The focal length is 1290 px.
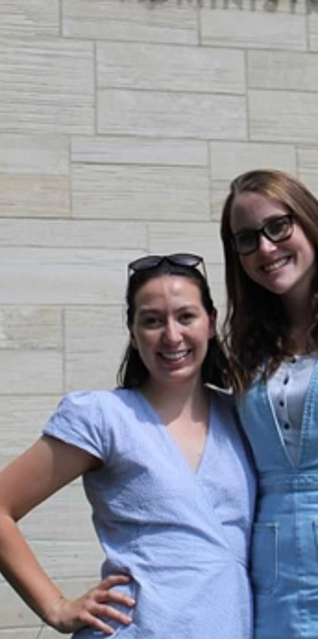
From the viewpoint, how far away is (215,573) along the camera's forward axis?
8.55ft

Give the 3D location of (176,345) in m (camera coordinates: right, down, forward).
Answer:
(0.04, 0.05, 2.74)

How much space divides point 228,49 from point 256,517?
3214mm

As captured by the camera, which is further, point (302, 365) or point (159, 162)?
point (159, 162)

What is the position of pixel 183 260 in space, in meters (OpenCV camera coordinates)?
(0.05, -0.13, 2.82)

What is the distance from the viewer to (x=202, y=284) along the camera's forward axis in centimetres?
283

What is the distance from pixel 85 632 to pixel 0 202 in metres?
2.86

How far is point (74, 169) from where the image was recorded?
17.4 ft

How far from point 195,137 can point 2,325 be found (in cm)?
114

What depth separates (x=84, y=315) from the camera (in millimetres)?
5246

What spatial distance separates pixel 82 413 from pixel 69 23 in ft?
10.1

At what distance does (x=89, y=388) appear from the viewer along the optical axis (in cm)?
522

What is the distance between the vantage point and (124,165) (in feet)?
17.6

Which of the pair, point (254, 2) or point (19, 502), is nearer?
point (19, 502)

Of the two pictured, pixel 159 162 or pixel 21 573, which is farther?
pixel 159 162

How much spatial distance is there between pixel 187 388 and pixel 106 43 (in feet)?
9.58

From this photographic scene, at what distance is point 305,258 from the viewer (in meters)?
2.78

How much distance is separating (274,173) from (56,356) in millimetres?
2542

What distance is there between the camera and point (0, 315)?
203 inches

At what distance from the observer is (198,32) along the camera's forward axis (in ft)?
18.2

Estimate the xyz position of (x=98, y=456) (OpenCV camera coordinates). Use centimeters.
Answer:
(-12, 28, 266)
